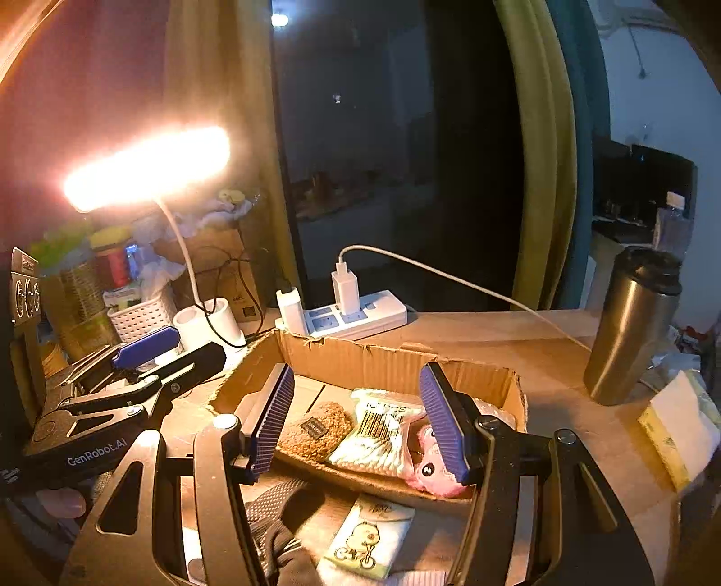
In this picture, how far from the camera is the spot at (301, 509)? Approximately 18.3 cm
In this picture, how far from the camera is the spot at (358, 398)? Approximately 26.9 cm
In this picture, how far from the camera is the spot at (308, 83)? Approximately 55.7 cm
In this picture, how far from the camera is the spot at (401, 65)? Approximately 56.7 cm
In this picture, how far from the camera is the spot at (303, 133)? Approximately 60.5 cm
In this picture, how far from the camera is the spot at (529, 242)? Approximately 69.2 cm
